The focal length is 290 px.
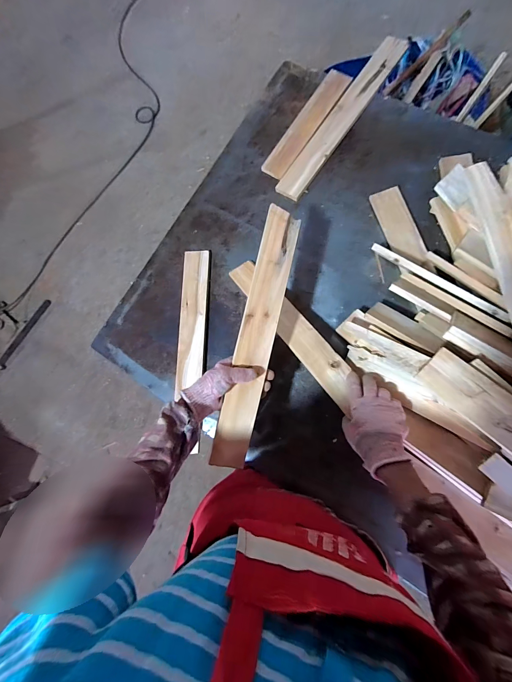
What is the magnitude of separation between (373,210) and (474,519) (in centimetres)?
67.6

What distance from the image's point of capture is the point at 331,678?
0.191 meters

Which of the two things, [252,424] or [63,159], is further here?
[63,159]

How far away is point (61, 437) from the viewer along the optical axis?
4.733ft

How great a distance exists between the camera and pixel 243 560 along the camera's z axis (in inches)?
9.70

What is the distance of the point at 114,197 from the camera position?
5.175 feet

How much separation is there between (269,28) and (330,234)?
1642 millimetres

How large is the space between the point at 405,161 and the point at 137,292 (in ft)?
2.593

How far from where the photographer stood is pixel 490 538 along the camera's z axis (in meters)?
0.491

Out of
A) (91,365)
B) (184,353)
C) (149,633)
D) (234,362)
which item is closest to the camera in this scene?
(149,633)

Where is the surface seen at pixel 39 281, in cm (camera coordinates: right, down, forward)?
(-117.4, -32.2, 158.2)

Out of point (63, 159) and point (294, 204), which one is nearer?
point (294, 204)

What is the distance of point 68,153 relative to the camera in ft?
5.239

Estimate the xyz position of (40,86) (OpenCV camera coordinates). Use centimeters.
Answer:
(-118.0, -139.3, 159.4)

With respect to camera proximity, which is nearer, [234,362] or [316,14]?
[234,362]

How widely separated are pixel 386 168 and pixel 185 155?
1155 mm

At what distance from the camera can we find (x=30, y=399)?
4.736 feet

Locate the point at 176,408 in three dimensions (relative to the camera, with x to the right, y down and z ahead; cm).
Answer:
(-13.2, 11.2, 48.6)

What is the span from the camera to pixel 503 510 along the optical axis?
46.1 cm

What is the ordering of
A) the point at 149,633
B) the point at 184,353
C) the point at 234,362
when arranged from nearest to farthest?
the point at 149,633 → the point at 234,362 → the point at 184,353

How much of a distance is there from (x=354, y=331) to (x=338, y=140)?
0.527m

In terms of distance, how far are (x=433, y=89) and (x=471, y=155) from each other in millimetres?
571

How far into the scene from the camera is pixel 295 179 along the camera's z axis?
0.761 metres
